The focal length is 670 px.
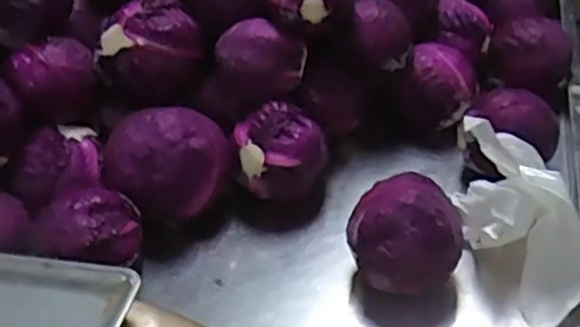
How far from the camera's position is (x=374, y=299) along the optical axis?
64.3cm

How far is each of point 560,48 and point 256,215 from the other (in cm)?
47.0

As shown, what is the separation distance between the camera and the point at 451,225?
61.0 centimetres

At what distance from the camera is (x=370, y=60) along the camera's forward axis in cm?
79.1

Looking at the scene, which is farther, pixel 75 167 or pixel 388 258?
pixel 75 167

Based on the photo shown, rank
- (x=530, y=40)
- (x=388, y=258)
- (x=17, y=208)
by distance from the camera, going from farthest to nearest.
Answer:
(x=530, y=40) → (x=17, y=208) → (x=388, y=258)

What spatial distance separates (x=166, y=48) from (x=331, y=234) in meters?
0.268

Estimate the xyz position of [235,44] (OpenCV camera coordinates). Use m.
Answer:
(-0.058, -0.129, 0.722)

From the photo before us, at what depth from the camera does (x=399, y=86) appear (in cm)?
80.3

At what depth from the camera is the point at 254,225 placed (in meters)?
0.745

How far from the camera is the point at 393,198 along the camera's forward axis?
60.2 cm

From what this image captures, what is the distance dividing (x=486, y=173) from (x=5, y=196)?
49.4cm

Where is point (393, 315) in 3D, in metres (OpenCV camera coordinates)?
(0.098, 0.143, 0.639)

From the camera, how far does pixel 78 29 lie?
2.612 feet

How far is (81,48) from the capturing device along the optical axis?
738 millimetres

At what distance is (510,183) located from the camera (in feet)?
2.049

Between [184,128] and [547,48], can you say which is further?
[547,48]

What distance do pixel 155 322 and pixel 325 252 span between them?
200 millimetres

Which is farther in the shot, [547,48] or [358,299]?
[547,48]

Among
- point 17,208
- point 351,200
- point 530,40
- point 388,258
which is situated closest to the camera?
point 388,258

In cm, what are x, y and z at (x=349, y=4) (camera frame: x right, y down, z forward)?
(6.8, -18.1, 74.7)

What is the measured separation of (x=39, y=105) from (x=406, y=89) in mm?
413

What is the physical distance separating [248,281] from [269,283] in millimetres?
21
